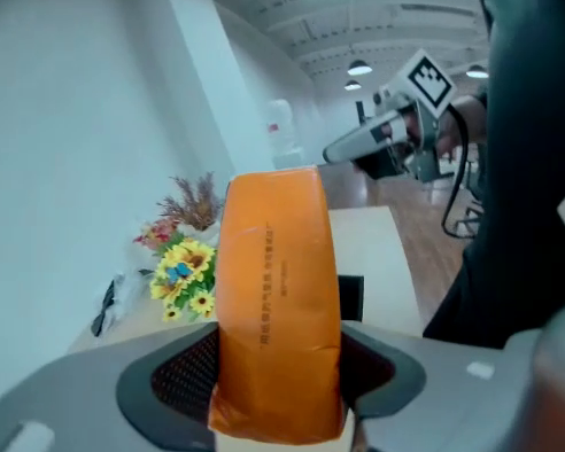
[request] I'd like the distance from the camera to the pack at (x=277, y=294). (in m) Leave out the unit.
[reply] 0.074
[request] Answer this for the image: point (x=332, y=226) closer to the camera than point (x=332, y=148)?
[reply] No.
[request] Not the pixel distance, the real one: how far is the pack at (x=277, y=294) from point (x=332, y=148) (m)? Leave out the unit.
[reply] 0.202
[request] distance from point (x=271, y=288) to point (x=122, y=262) (m)? Leave out the unit.
[reply] 0.883
